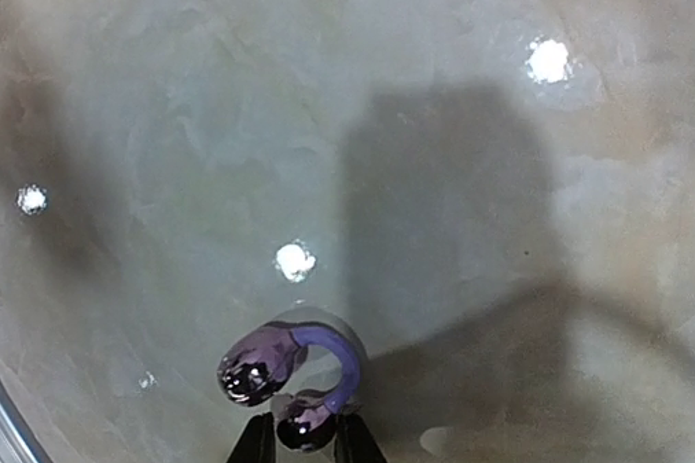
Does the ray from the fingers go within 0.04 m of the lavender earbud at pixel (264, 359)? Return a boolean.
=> true
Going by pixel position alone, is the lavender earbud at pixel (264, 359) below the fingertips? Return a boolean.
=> false
